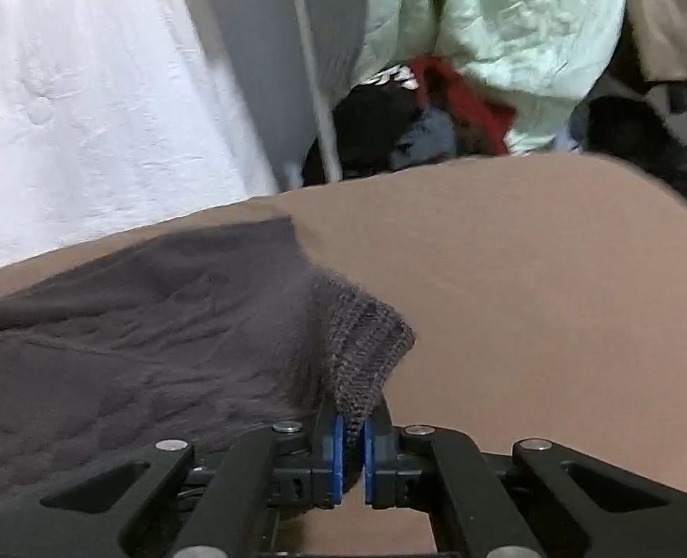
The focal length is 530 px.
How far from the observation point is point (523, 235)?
403mm

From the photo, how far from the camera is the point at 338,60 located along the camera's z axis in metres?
0.881

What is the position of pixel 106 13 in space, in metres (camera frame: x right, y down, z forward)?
(-0.375, -0.417, 0.692)

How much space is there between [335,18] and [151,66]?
0.321 metres

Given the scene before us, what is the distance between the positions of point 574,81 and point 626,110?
0.287 m

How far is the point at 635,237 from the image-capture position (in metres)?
0.379

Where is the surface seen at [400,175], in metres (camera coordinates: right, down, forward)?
(0.059, -0.108, 0.541)

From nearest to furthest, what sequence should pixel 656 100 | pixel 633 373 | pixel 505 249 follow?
pixel 633 373 < pixel 505 249 < pixel 656 100

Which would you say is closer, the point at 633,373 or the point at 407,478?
the point at 407,478

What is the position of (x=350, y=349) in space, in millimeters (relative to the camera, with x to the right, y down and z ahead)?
(2, 17, 128)

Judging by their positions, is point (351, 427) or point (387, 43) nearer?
point (351, 427)

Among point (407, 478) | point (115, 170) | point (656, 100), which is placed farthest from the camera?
point (656, 100)

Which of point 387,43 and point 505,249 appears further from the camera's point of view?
point 387,43

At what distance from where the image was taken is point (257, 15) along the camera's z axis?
0.872m

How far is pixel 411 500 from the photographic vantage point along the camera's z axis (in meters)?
0.095

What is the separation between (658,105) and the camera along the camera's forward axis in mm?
1030

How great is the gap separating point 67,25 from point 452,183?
653 millimetres

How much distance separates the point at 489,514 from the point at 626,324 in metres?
0.280

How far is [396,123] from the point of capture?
3.095 feet

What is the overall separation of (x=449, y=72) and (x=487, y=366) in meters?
0.814

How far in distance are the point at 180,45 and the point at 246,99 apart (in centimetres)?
17.4

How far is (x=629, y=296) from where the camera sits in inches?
12.57

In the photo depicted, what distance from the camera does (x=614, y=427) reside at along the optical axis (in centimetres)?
23.4
